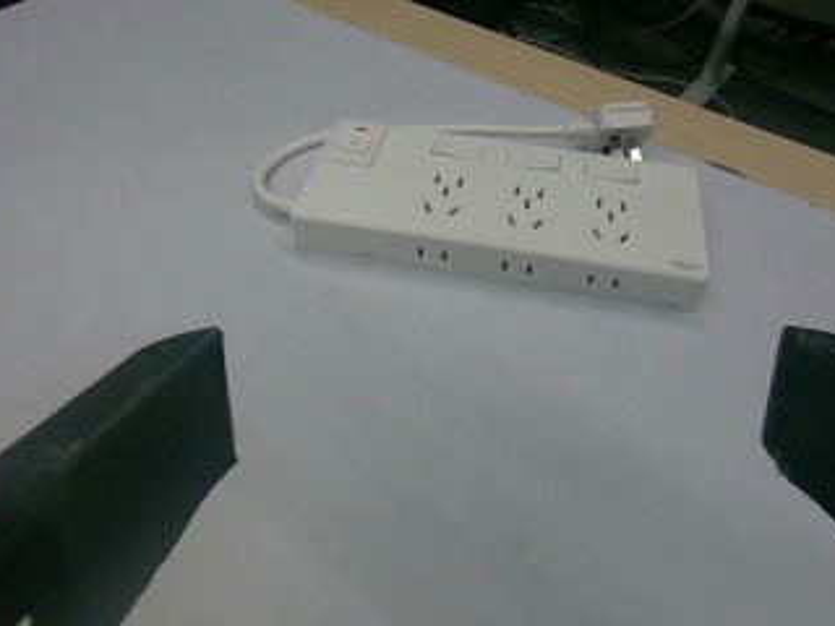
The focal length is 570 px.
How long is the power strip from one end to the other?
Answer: 21.1 cm.
